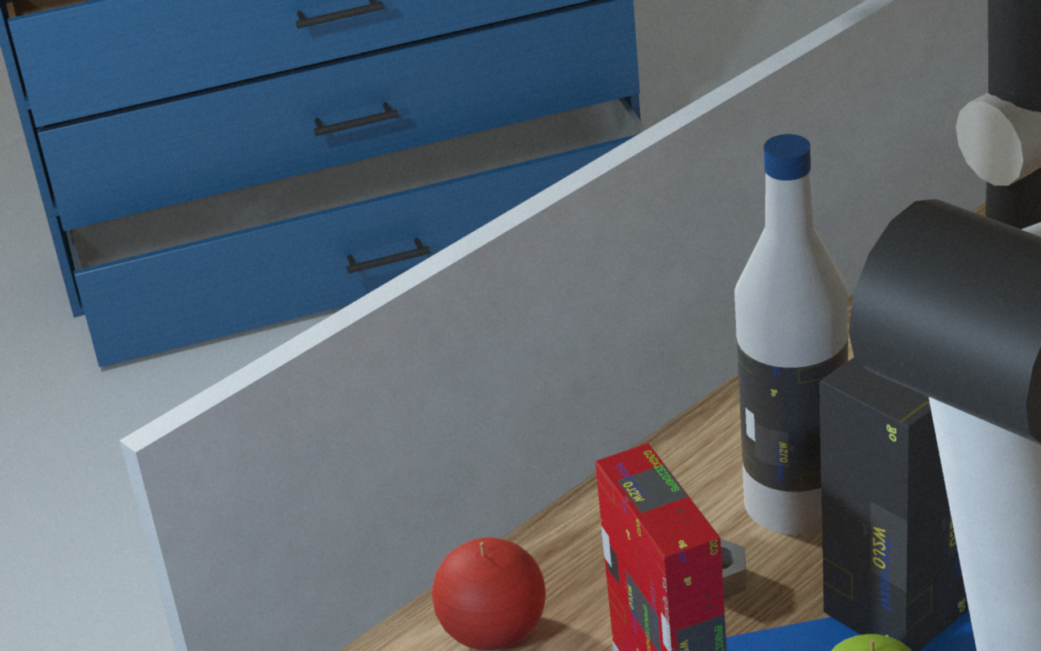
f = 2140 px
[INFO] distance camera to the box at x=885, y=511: 1.36 m
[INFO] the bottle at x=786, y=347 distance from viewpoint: 1.43 m
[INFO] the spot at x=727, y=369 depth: 1.96 m
